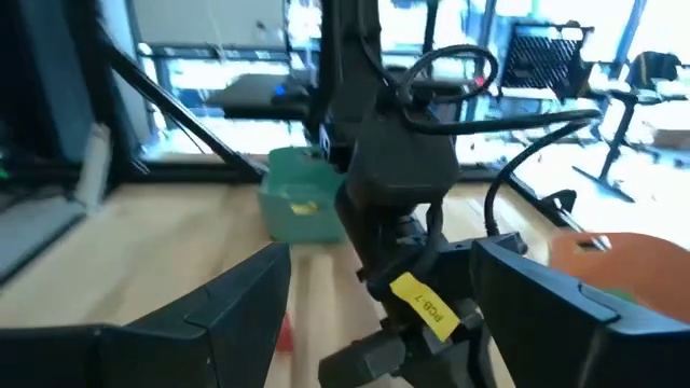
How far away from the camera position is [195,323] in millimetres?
60

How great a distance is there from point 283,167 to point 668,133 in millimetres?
4521

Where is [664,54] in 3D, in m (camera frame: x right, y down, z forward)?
(2.621, -1.182, 2.920)

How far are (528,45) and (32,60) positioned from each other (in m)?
2.831

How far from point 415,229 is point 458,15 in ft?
12.493

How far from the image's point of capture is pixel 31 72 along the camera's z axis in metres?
1.971

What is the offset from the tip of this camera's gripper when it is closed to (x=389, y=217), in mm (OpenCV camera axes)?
(14, -4, 116)

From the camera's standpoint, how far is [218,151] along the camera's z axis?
0.614 metres

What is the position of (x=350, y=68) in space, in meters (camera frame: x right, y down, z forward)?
(-0.001, -0.116, 0.322)

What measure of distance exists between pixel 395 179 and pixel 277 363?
0.220m

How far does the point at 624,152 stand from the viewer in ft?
11.336

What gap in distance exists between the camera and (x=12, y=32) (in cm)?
187.1

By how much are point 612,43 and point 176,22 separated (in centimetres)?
410.3

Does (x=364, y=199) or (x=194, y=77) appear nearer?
(x=364, y=199)

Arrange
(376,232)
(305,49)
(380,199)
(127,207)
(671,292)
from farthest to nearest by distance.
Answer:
1. (305,49)
2. (127,207)
3. (671,292)
4. (376,232)
5. (380,199)

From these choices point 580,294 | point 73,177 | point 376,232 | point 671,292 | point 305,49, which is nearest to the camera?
point 580,294

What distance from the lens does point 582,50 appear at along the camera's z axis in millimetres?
2087

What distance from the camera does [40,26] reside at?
6.417 ft

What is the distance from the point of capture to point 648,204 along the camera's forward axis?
2.601 m

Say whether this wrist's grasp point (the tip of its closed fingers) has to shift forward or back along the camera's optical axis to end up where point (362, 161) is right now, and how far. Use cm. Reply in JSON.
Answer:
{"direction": "forward", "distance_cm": 9.4}

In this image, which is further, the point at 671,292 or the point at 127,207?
the point at 127,207

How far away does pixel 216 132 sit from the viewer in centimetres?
61.4

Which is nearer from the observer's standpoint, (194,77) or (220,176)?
(220,176)

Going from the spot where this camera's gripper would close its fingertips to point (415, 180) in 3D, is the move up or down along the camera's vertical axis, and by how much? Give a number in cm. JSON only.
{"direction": "up", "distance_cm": 2.7}

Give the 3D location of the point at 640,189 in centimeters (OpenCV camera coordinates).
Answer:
(233.4, -4.9, 280.6)

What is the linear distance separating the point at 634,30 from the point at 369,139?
4.470 metres

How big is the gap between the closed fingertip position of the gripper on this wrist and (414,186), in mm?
96
